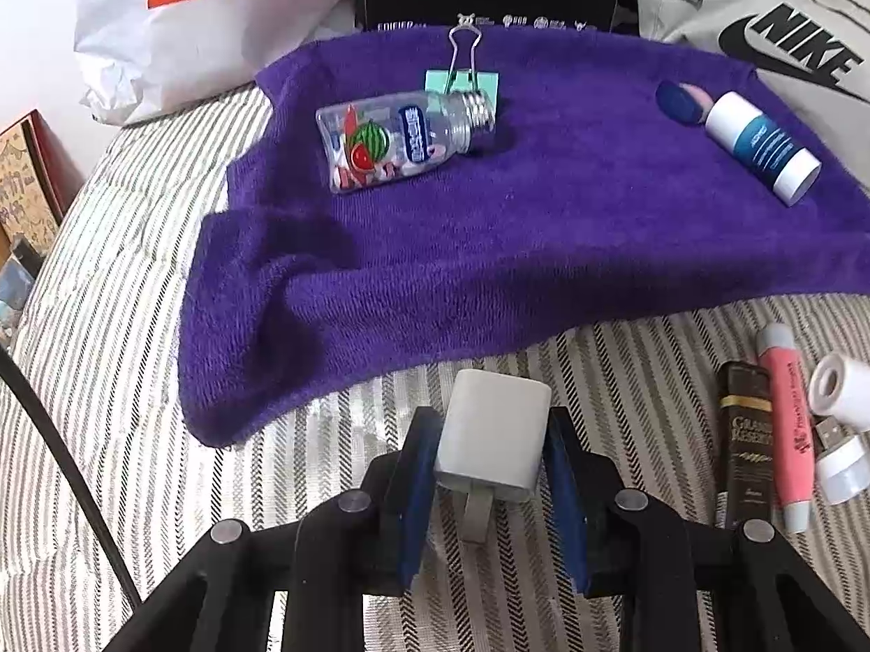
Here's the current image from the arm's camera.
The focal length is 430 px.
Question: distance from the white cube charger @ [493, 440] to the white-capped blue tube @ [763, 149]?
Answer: 23.1 cm.

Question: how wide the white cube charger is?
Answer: 2.5 cm.

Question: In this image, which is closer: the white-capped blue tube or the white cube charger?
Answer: The white cube charger.

